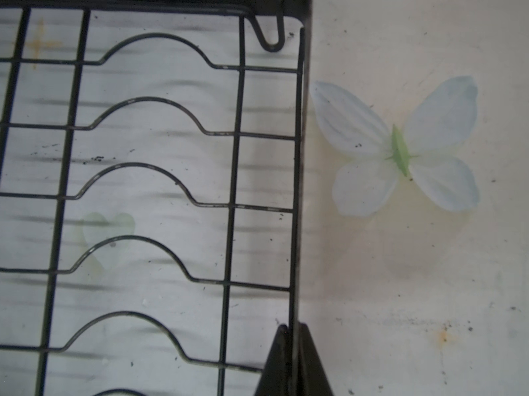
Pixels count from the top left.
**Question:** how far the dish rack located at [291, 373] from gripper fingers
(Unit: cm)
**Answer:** 2.8 cm

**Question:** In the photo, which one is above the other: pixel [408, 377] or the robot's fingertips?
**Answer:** the robot's fingertips

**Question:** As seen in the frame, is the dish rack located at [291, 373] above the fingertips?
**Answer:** no

